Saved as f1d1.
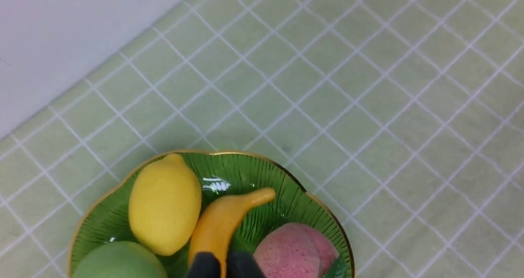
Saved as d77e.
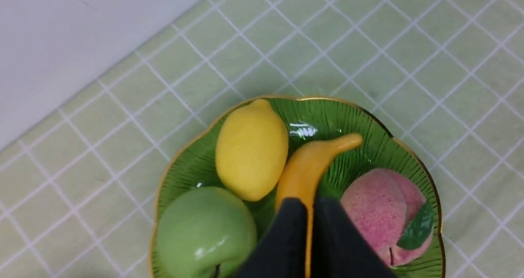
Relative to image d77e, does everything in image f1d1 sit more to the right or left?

left

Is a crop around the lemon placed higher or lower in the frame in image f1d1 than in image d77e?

lower

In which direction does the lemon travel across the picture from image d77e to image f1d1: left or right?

left

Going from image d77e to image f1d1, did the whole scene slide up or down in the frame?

down

